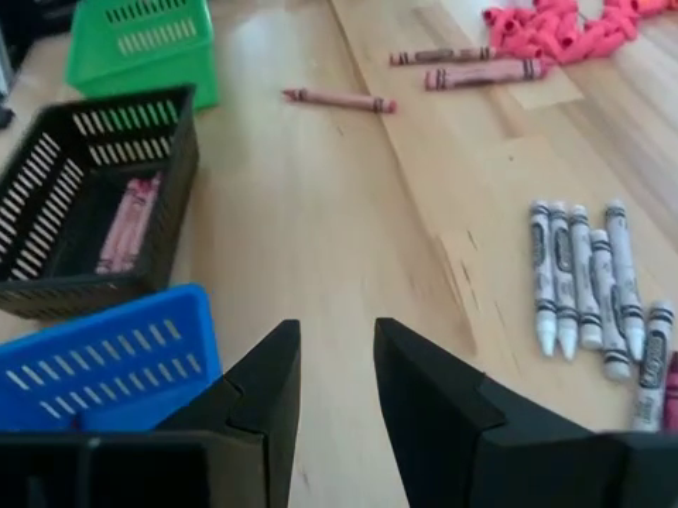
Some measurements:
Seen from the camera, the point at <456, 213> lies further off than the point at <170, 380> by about 6.0 cm.
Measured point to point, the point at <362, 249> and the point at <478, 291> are 6.5 cm apart.
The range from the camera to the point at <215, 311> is 24.3 cm.
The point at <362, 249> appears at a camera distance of 26.0 cm.
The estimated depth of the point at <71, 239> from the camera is 28.7 cm.
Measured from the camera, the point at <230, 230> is 27.8 cm away.
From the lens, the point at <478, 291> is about 23.6 cm away.
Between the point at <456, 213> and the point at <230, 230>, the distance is 13.4 cm.
